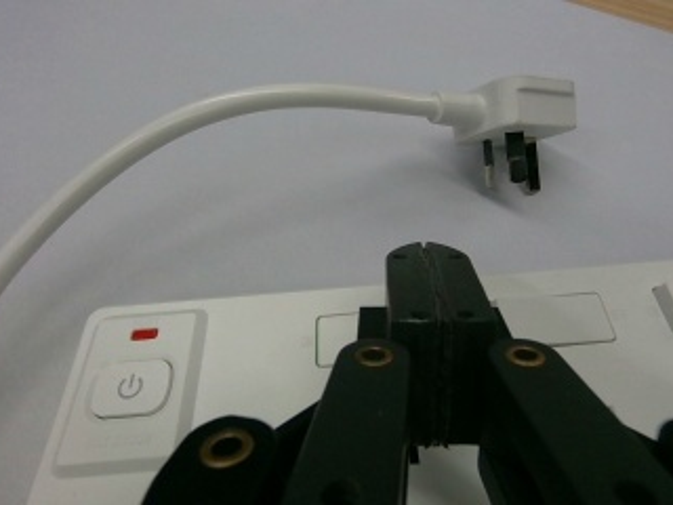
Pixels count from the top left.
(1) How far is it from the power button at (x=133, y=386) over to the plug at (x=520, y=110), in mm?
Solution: 134 millimetres
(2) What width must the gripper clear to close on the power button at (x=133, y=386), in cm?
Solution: 1.7 centimetres
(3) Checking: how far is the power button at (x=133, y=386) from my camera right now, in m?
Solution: 0.107 metres
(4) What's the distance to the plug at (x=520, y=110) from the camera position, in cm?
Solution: 14.6 centimetres
